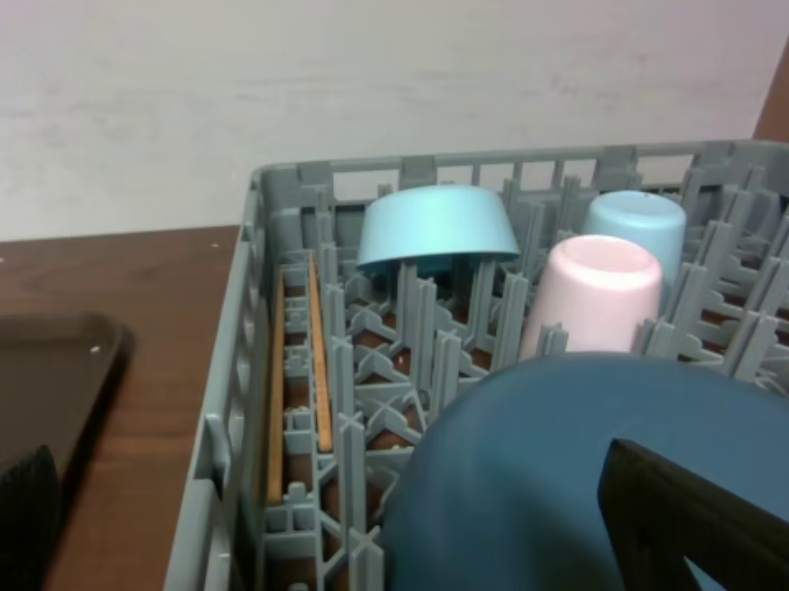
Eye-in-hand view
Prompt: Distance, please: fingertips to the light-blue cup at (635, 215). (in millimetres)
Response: 314

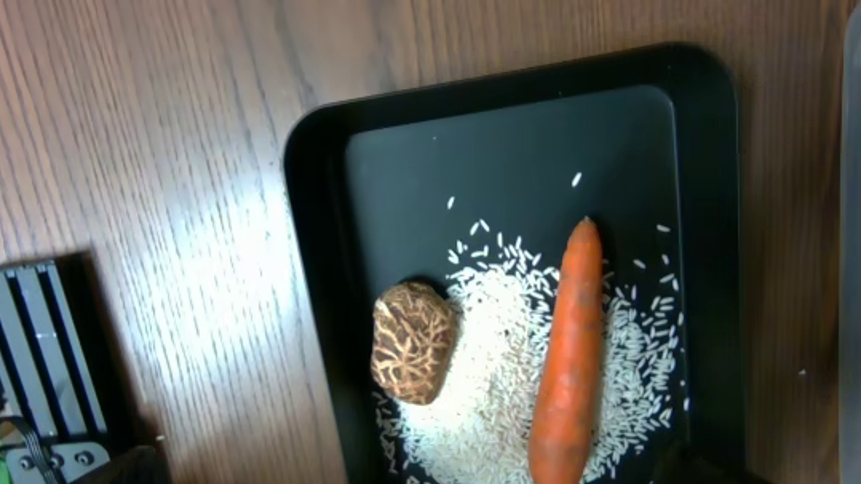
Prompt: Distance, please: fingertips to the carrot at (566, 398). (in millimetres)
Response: 171

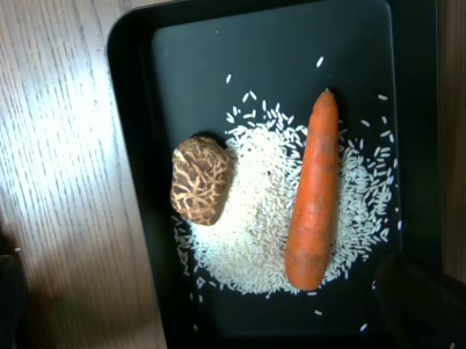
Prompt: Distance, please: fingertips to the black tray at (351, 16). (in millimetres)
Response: 205

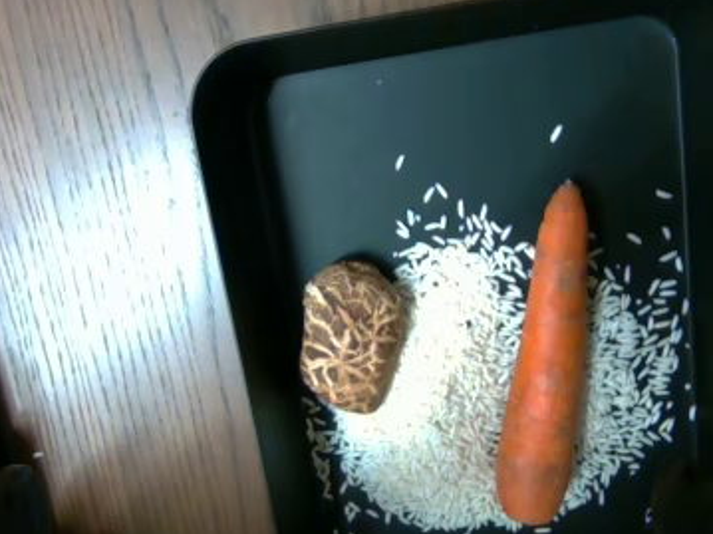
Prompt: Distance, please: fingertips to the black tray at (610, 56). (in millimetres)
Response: 205

